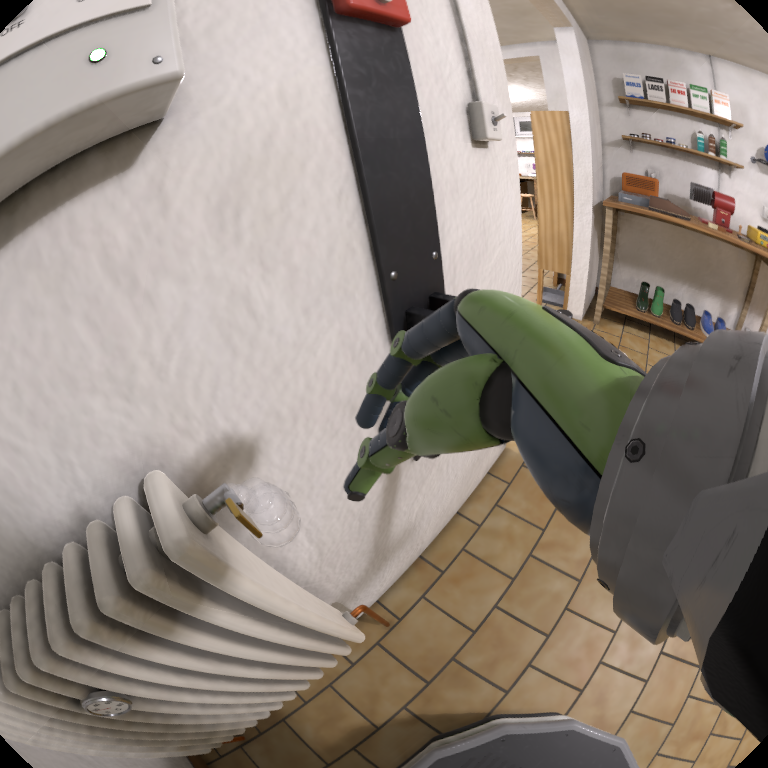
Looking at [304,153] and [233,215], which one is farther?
[304,153]

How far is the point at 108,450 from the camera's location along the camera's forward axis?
0.722ft

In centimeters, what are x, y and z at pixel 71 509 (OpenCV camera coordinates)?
(-32.7, 13.1, 19.1)

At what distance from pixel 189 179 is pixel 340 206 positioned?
17.9 cm

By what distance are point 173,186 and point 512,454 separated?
4.364ft

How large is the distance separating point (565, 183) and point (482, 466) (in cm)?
176.6

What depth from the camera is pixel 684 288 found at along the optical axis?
1.518m

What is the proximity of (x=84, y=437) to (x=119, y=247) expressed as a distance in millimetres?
178

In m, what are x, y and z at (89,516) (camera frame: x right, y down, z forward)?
(-0.317, 0.143, 0.209)

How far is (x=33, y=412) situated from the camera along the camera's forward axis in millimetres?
151

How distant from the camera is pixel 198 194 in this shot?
21.3 cm

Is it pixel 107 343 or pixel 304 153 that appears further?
pixel 304 153

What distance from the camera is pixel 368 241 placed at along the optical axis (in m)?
0.378

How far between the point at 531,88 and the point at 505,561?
4.793 metres

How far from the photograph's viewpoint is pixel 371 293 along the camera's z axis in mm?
415

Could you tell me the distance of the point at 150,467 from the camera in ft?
0.855

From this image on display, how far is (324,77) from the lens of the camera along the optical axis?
23.2 centimetres

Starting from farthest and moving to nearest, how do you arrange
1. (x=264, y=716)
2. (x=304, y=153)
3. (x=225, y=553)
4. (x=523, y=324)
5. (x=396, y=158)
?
(x=264, y=716)
(x=396, y=158)
(x=304, y=153)
(x=225, y=553)
(x=523, y=324)

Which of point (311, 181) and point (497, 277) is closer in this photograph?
point (311, 181)

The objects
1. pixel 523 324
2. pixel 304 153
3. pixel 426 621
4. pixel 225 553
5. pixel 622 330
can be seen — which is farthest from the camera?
pixel 622 330

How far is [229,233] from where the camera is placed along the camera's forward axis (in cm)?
25.1

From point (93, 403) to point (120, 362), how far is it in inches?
1.92

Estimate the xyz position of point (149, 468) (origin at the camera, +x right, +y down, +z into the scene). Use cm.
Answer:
(-24.9, 9.0, 26.0)
